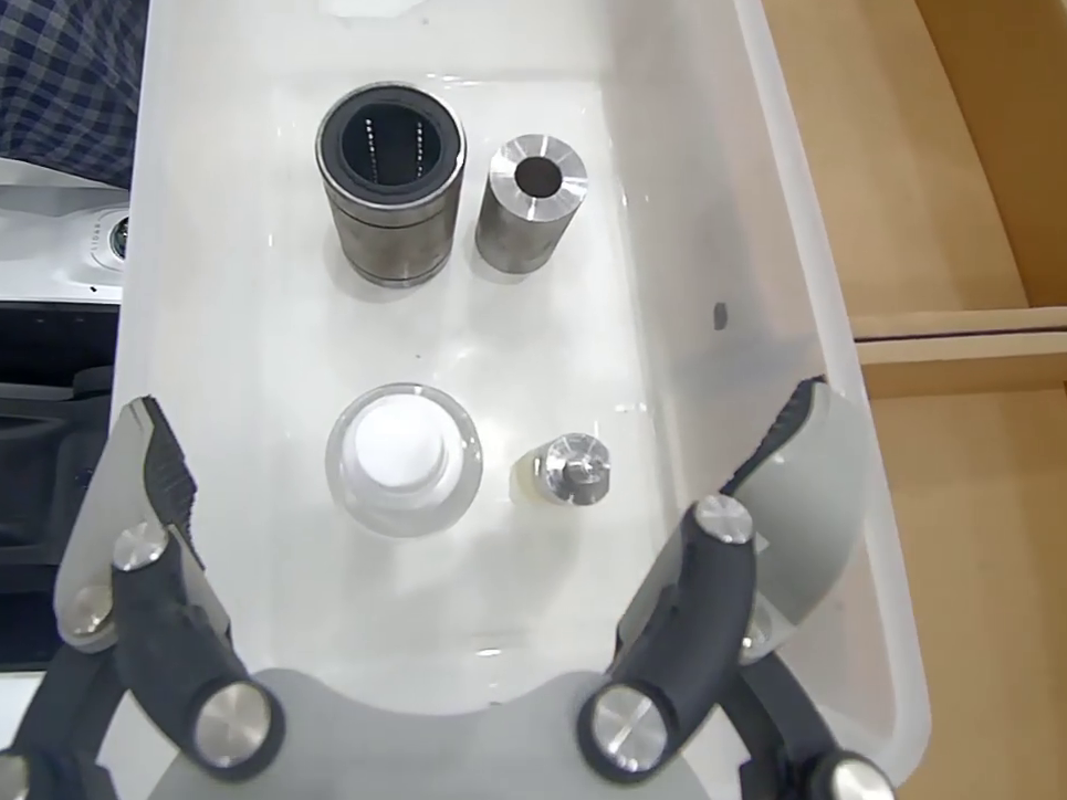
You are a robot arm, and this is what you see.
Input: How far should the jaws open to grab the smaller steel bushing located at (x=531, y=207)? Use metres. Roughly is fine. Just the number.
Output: 0.03
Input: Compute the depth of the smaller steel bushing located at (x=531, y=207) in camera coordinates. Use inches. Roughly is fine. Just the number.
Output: 8
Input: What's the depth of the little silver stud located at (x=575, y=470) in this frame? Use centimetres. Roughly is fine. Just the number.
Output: 18
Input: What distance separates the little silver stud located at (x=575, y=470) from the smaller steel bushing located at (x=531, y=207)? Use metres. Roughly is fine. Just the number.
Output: 0.10
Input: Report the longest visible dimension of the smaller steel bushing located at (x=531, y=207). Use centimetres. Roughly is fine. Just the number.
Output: 6
